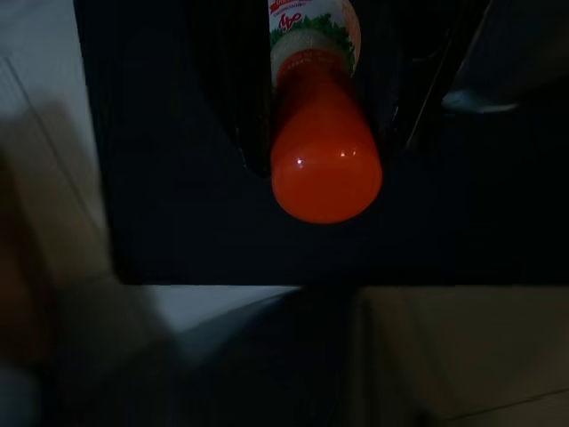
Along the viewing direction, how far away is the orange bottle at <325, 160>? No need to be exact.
7 centimeters
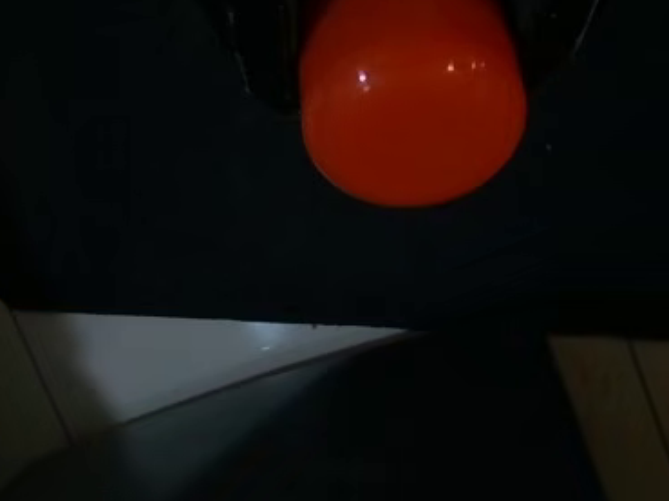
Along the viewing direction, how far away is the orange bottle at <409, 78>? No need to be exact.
7 centimeters
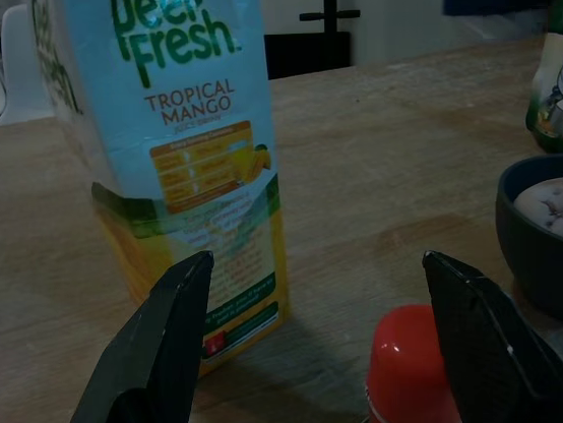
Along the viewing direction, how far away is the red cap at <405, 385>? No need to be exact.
11 centimeters
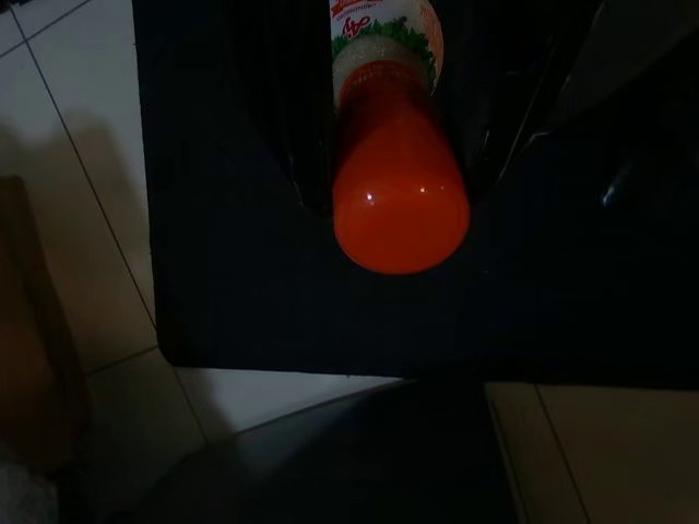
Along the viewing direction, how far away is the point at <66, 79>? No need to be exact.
73 centimeters
